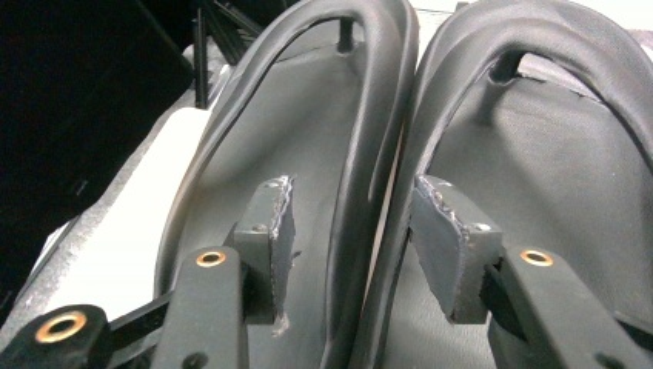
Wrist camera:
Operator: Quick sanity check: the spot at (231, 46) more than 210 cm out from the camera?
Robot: no
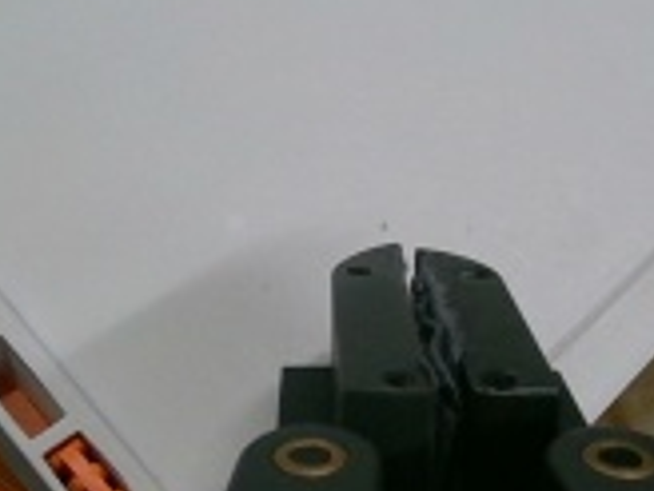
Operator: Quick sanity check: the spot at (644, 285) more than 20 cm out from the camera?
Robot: no
